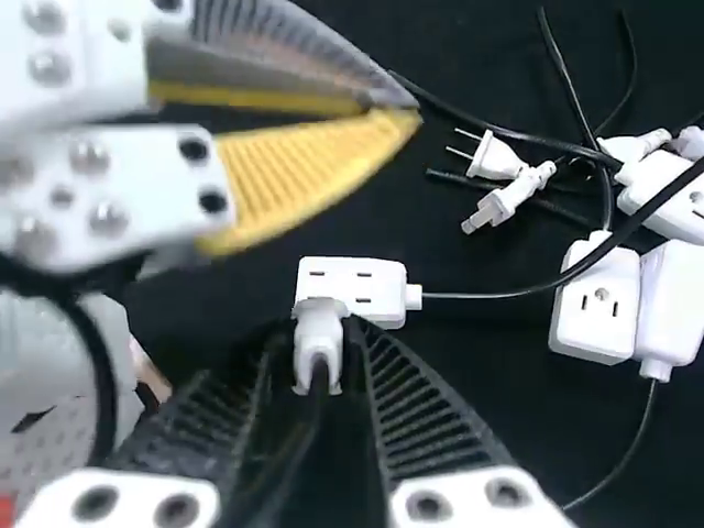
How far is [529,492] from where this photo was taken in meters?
0.076

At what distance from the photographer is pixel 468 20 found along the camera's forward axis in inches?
11.33

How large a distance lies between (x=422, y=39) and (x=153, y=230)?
249 millimetres

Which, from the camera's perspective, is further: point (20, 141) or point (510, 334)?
point (510, 334)

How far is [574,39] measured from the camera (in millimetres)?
276

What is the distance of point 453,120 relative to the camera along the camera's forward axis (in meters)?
0.265

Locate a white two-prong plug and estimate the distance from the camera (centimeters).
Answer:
[317, 354], 12.1 centimeters

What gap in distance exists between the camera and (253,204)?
0.323 feet

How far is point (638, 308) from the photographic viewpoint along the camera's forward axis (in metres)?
0.203

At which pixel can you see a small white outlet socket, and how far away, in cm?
(354, 288), 21.4 cm

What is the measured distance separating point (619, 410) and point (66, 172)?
21.8 cm

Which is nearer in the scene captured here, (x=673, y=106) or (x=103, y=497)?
(x=103, y=497)

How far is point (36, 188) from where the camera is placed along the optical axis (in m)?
0.075

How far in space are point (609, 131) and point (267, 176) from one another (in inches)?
8.55

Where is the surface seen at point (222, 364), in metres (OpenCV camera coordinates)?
(-0.027, 0.024, 0.109)

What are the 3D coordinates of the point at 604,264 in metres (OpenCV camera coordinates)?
(0.108, 0.003, 0.209)

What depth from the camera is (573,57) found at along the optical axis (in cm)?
27.1

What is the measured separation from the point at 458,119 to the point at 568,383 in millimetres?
141

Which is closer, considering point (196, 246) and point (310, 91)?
point (196, 246)
